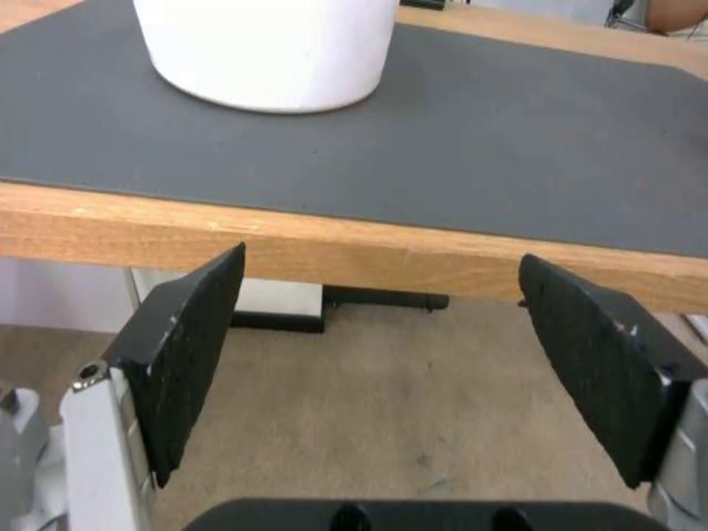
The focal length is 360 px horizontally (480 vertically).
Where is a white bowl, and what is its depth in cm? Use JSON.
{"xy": [273, 56], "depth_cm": 21.4}
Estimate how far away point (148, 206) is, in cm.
16.6
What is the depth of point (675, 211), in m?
0.23
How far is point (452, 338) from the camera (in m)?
1.20
